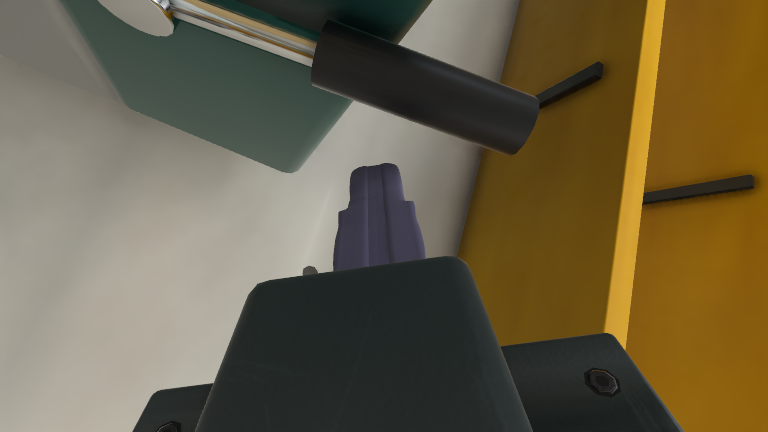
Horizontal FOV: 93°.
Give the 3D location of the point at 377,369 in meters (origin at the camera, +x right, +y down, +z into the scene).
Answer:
(-0.001, 0.015, 0.037)

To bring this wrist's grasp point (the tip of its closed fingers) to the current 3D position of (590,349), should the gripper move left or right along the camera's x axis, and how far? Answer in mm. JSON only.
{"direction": "right", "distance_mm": 37}

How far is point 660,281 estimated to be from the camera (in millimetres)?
580

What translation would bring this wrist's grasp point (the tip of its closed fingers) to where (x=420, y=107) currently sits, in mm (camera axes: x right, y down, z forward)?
(18, -26, -26)

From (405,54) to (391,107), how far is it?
0.066 ft

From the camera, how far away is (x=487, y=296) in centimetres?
44.5

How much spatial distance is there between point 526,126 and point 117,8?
0.164 metres

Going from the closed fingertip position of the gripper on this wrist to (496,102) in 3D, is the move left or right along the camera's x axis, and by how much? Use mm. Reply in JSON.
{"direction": "right", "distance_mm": 47}

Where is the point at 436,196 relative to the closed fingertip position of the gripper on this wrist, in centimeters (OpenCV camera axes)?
(8.1, -1.3, 37.2)

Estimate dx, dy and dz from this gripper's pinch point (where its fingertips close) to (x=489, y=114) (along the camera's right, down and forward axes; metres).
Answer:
(0.044, -0.023, -0.027)

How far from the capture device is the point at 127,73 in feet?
0.827

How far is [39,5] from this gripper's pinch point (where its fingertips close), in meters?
0.216

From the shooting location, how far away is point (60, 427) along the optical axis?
0.341 m

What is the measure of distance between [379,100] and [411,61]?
19mm

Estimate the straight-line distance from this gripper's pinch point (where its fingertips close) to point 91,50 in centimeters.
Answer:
22.1

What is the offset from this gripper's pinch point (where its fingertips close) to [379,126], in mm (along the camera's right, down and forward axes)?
(-3, -111, 349)

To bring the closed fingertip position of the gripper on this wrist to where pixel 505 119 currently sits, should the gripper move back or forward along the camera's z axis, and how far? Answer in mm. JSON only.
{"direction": "back", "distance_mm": 27}

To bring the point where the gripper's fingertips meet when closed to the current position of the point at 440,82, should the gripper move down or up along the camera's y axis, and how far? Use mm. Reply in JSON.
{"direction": "up", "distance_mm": 35}

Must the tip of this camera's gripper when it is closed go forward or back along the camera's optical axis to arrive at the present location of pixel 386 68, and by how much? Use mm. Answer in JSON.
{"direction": "back", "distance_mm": 31}

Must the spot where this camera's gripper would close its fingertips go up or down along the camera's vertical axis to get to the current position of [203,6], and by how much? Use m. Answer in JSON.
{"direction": "up", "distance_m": 0.062}
